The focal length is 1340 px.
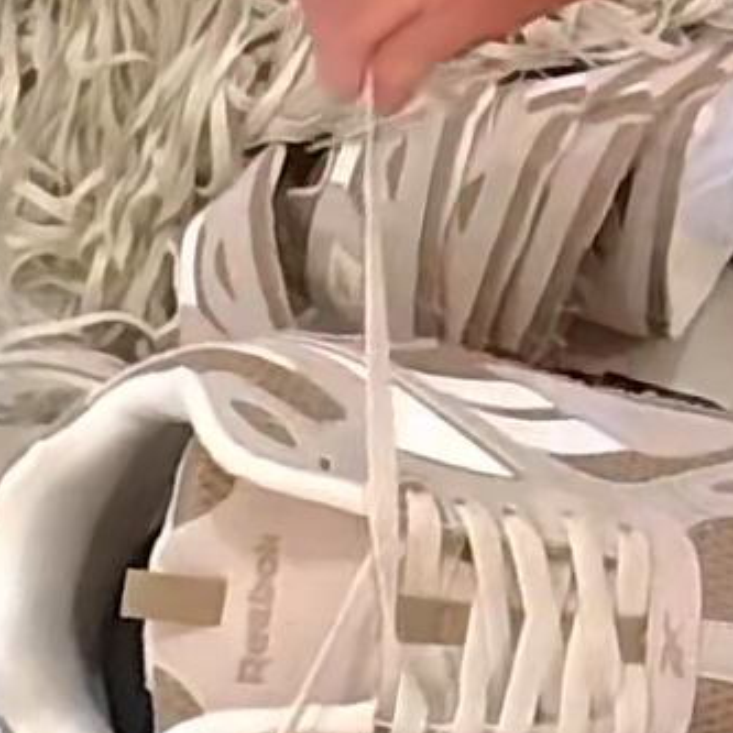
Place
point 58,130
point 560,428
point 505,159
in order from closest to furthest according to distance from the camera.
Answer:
point 560,428 → point 505,159 → point 58,130

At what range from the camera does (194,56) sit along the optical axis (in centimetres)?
65.7

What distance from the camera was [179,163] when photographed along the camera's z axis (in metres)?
0.665

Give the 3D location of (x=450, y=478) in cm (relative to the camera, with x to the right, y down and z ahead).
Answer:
(2.0, 2.7, 32.7)

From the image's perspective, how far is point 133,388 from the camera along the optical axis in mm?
355

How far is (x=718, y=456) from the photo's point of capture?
344 millimetres

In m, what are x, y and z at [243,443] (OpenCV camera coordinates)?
(-0.028, 0.017, 0.310)

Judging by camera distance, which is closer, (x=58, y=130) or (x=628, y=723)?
(x=628, y=723)

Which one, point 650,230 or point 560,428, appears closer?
point 560,428

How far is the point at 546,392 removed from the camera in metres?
0.365

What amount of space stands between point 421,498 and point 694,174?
0.513m

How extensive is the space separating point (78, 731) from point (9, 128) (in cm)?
46.9

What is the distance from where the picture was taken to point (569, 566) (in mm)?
320

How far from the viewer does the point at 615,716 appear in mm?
316

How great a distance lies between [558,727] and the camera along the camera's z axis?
31.4 centimetres

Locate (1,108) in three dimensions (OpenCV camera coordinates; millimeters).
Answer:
(-195, -139, 736)

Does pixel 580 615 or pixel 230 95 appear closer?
pixel 580 615

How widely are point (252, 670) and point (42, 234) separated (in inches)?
17.84

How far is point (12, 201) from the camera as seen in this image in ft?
2.400

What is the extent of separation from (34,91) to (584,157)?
0.298 metres

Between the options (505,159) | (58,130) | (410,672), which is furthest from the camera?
(58,130)

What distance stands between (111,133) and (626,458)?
16.86 inches

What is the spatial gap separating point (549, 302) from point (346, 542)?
13.42 inches
